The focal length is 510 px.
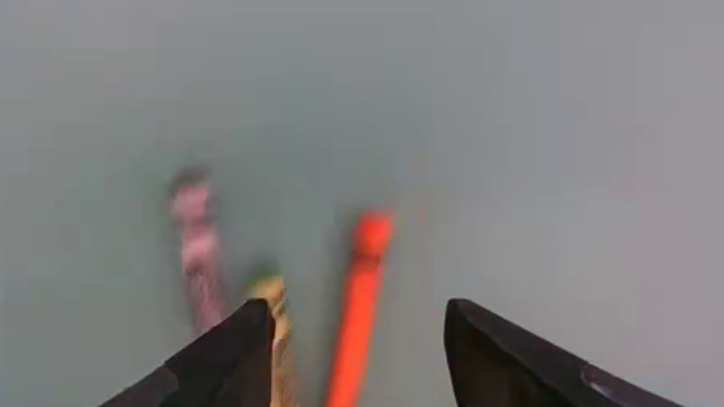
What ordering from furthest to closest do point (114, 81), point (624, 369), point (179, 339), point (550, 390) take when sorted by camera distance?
point (624, 369)
point (179, 339)
point (114, 81)
point (550, 390)

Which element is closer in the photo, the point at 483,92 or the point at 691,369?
the point at 483,92

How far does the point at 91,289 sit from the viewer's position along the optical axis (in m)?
0.128

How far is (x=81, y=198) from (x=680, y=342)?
0.228 meters

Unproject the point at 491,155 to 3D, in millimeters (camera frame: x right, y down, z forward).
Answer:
(39, -14, 162)

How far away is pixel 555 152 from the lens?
170 millimetres

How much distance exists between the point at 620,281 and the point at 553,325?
3.0cm

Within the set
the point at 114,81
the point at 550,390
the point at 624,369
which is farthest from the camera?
the point at 624,369

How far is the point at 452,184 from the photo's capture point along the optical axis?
6.29 inches

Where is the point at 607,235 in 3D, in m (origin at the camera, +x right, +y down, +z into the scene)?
(0.085, 0.011, 0.188)

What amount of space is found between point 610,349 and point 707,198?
0.065m

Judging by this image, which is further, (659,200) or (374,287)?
(659,200)

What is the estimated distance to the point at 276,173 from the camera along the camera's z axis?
5.48 inches

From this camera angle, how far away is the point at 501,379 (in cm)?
8.2

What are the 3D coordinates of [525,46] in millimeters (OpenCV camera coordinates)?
(47, -45, 156)

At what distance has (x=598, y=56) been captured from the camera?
16.6cm

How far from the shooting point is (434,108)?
151 mm

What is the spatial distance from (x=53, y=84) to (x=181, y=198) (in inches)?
1.57

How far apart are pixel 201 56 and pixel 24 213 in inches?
2.30

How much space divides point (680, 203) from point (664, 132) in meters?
0.030

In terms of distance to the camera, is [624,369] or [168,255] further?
[624,369]

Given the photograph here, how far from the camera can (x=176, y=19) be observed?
12.1cm

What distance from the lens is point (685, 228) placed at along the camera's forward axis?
0.200 meters
